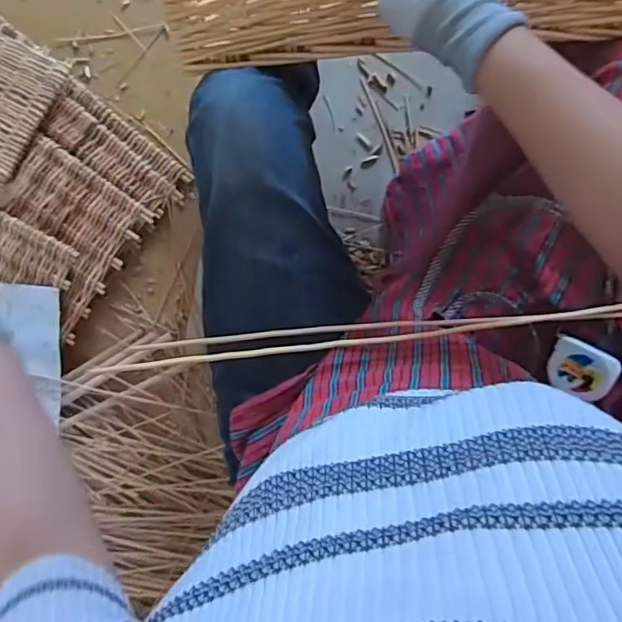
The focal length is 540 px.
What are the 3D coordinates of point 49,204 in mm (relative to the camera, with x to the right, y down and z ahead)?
(-444, -184, 886)

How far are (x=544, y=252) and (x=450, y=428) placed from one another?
0.888 feet

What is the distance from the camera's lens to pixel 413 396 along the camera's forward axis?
344 mm

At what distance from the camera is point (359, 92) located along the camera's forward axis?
893mm

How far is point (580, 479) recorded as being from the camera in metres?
0.259

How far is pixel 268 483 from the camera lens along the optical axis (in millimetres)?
302

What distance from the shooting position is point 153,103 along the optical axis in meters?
0.918

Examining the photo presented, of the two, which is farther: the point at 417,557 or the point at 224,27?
the point at 224,27

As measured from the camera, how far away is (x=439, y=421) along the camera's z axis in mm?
311

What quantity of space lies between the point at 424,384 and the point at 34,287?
0.735 m

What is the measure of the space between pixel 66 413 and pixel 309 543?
0.824 metres

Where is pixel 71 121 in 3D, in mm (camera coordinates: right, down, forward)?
(-409, -326, 882)

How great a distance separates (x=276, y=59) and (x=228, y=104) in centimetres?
9.4

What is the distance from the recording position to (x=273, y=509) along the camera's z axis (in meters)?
0.290

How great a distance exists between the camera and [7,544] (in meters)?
0.407

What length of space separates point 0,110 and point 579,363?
0.924 m

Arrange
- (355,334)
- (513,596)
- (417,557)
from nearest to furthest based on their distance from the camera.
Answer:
(513,596)
(417,557)
(355,334)

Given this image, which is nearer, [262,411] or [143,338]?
[262,411]

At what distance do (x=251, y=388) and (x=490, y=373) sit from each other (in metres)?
0.223

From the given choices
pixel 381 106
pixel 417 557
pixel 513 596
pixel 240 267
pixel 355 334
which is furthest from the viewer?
pixel 381 106

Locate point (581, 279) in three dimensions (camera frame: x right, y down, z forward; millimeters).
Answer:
(238, -31, 494)

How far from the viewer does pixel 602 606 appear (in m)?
0.207

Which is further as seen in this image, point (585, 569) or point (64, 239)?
point (64, 239)
